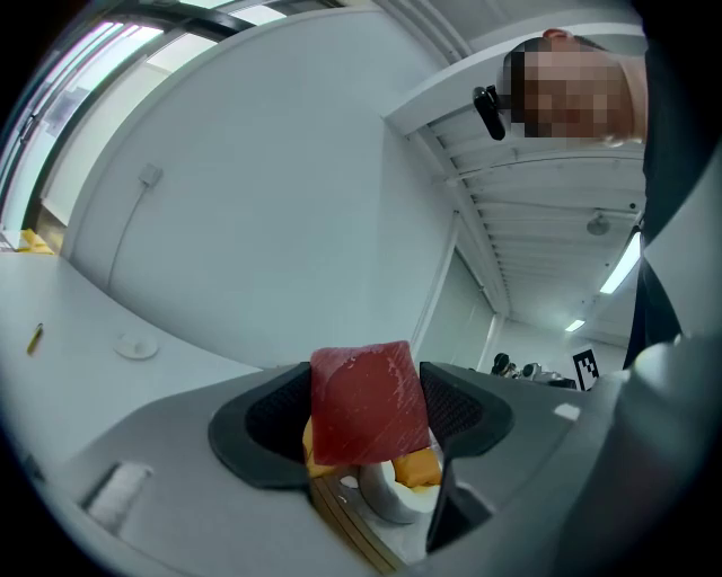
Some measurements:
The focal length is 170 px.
Tell me the distance from the camera to the spot at (481, 256). No need to be exact. Spell it out.
One thousand nine hundred twenty millimetres
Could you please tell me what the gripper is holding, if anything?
A red, block-like object
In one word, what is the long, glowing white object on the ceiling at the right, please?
Light
How far back from the lens is the spot at (389, 206)? No need to be exact. Spell it out.
One thousand nine millimetres
Please report the distance between the lens and the spot at (354, 152). No need to be exact. Spell it out.
Eight hundred nine millimetres
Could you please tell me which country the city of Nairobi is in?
Nairobi is in Kenya.
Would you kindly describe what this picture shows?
A fisheye view from a gripper shows its dark jaws around a red block-like object in a white room, with a person leaning in at the upper right.
Compared with the spot at (368, 396), is the spot at (269, 139) closer to the camera?
No
